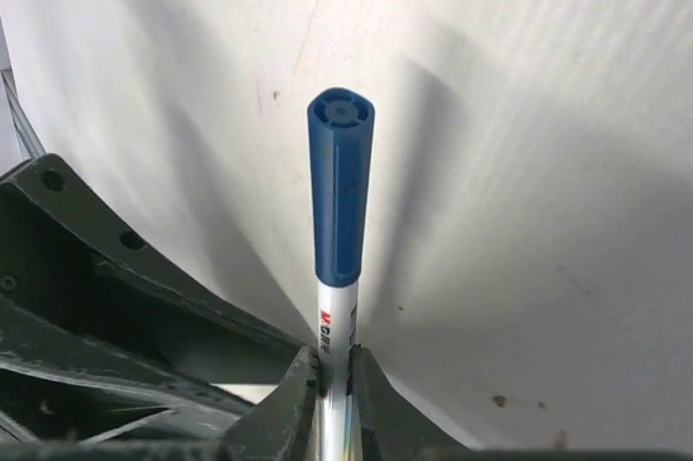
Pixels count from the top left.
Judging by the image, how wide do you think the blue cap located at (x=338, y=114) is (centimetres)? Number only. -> 1.1
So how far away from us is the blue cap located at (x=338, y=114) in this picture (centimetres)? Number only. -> 8.8
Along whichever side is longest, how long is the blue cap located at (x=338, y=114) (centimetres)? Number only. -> 4.2
